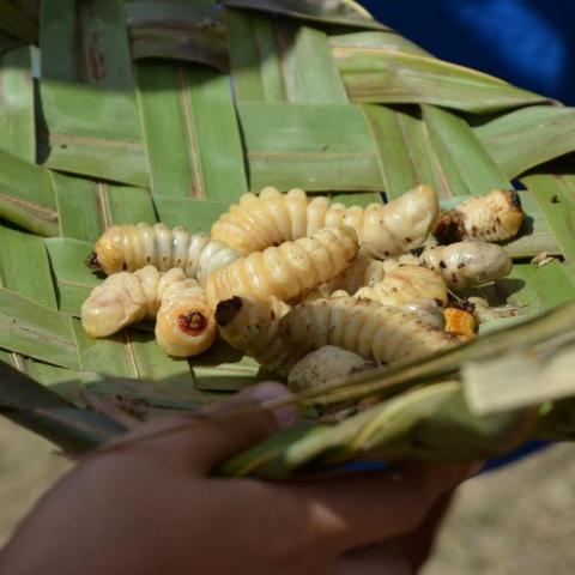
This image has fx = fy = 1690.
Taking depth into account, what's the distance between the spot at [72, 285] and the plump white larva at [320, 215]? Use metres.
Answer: 0.070 metres
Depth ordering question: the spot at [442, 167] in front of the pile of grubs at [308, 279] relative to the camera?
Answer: Nope
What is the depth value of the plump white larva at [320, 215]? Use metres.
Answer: 0.458 metres
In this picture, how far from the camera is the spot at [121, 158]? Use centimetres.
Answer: 49.8 centimetres
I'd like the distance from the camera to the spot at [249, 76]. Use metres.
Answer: 0.527 metres
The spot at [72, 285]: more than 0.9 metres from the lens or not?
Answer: Nope
